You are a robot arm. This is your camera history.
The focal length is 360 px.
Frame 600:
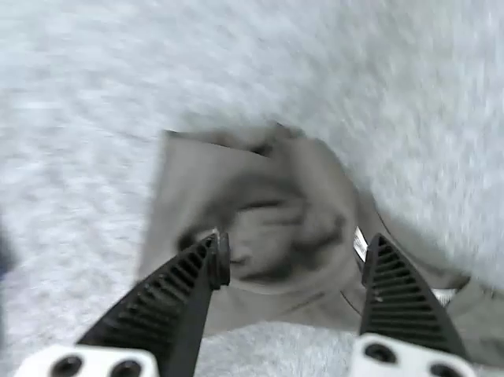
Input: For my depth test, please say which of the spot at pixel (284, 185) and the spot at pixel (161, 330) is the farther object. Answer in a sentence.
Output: It's the spot at pixel (284, 185).
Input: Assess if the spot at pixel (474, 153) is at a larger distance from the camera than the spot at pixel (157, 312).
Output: yep
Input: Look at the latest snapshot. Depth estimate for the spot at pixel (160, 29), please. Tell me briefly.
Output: Around 23.0 centimeters.
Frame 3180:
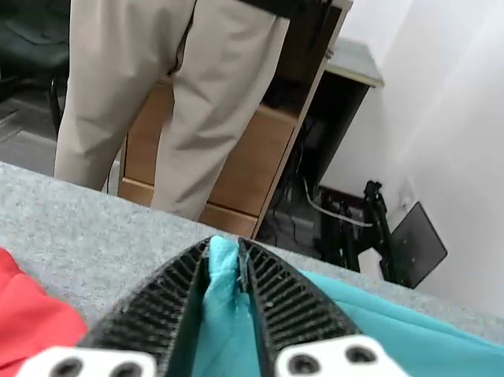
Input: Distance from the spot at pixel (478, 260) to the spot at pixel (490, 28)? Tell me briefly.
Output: Somewhere around 57.8 centimeters.
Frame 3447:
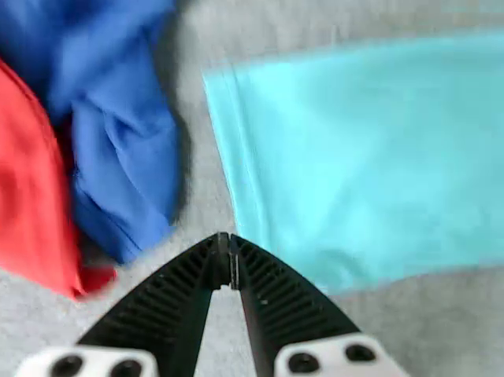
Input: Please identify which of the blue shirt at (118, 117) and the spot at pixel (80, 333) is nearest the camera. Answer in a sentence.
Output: The blue shirt at (118, 117) is nearer the lens.
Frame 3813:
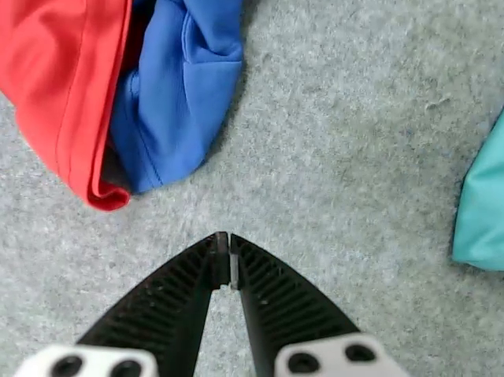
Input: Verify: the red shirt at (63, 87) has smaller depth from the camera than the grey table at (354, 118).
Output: yep
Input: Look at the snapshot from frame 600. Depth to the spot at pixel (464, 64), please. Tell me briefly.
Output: 24.9 centimeters from the camera.
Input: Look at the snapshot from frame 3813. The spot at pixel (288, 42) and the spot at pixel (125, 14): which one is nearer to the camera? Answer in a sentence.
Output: Pretty sure it's the spot at pixel (125, 14).
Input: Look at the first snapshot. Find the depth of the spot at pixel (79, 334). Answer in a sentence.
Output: It's 26.3 centimeters away.
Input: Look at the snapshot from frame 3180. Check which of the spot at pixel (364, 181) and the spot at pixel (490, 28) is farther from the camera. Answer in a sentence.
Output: The spot at pixel (364, 181) is the more distant one.
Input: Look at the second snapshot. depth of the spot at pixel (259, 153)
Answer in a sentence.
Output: The depth is 90.5 centimeters.
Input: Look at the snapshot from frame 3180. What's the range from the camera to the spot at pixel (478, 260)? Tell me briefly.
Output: Around 80.7 centimeters.
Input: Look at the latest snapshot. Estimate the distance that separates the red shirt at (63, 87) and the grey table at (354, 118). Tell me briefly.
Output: approx 16.4 centimeters
